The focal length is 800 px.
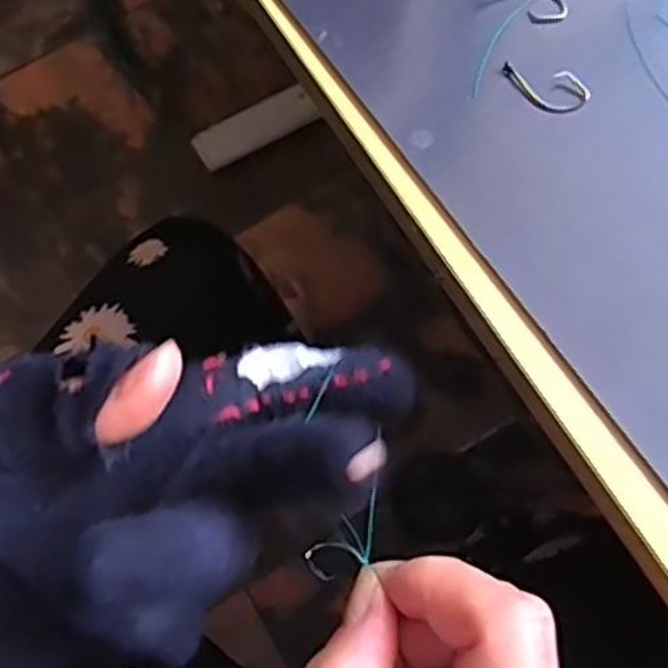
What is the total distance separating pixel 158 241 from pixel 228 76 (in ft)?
2.184

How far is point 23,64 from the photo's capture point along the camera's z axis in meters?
1.167

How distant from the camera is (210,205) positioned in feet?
3.613

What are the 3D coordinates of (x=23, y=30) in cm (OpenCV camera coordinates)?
(-46.7, -45.7, 117.7)

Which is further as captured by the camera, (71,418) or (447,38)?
(447,38)

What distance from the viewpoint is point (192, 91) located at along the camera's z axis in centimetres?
115.2

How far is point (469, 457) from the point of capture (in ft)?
3.383

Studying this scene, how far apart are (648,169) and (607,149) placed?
12 mm

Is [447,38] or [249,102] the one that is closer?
[447,38]

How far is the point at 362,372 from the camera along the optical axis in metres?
0.232

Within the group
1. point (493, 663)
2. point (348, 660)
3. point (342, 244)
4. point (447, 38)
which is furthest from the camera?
point (342, 244)

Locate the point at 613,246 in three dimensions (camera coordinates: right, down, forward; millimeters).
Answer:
(76, -24, 221)

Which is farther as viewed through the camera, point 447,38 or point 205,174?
point 205,174

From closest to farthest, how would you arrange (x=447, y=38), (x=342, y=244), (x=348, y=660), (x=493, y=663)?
(x=493, y=663), (x=348, y=660), (x=447, y=38), (x=342, y=244)

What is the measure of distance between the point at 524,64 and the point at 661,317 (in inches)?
3.20

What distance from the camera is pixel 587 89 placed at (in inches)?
8.96

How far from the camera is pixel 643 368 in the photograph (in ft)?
0.701

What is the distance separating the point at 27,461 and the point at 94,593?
4.4 cm

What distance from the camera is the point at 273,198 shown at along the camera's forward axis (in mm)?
1099

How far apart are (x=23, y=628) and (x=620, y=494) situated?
16.1 centimetres

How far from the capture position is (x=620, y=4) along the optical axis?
0.236 meters

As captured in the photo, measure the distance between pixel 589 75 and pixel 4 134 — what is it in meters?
1.096

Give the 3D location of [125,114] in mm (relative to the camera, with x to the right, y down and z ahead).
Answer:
(-303, -318, 1144)
